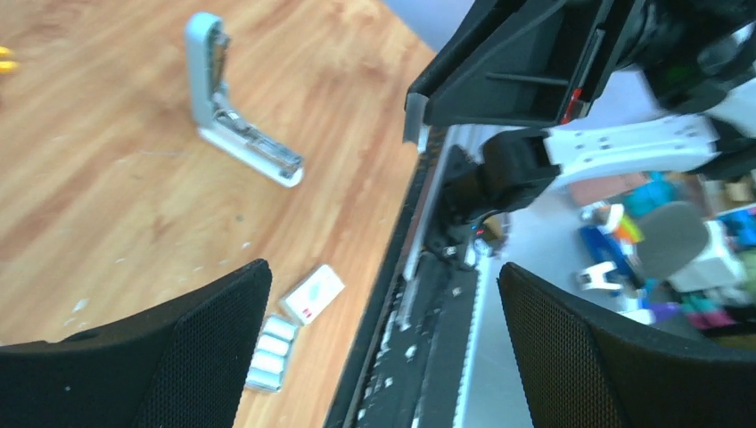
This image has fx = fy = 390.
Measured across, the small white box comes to 0.033 m.
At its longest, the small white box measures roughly 0.059 m.
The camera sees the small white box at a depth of 0.355 m.
